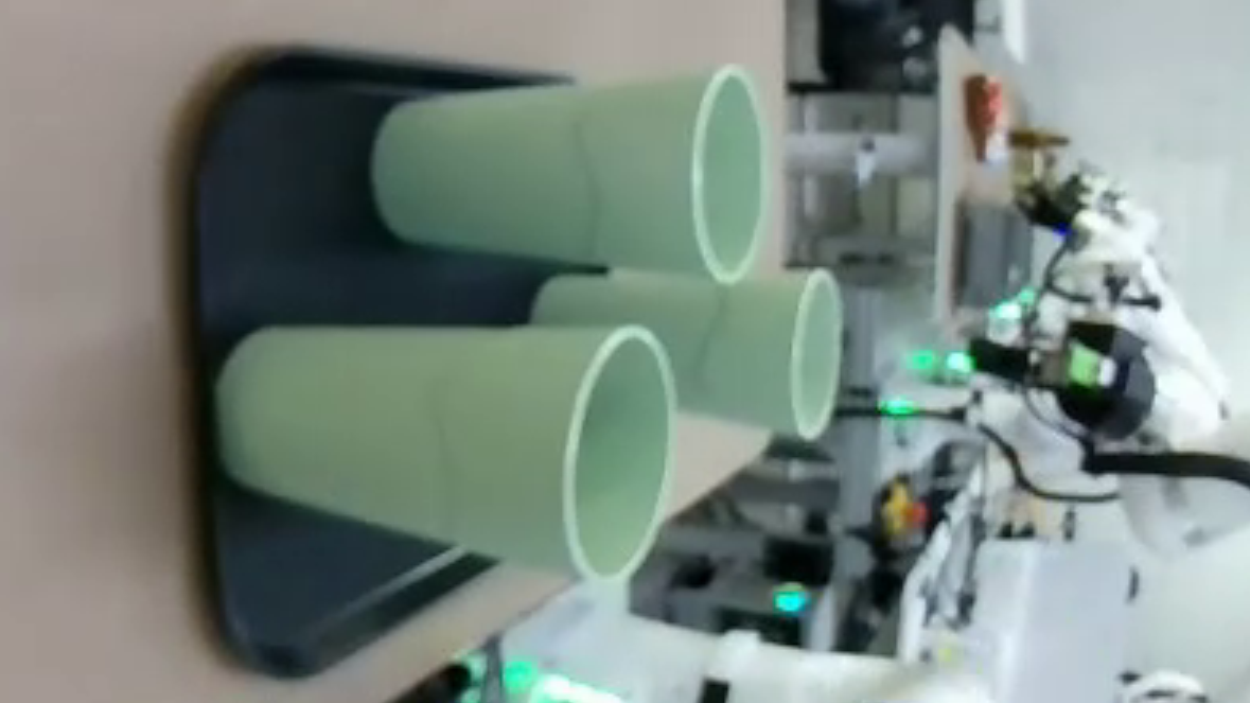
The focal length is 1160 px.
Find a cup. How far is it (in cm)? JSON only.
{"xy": [500, 443], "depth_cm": 36.5}
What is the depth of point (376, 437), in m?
0.396
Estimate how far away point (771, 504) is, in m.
2.529
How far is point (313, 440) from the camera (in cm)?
41.3
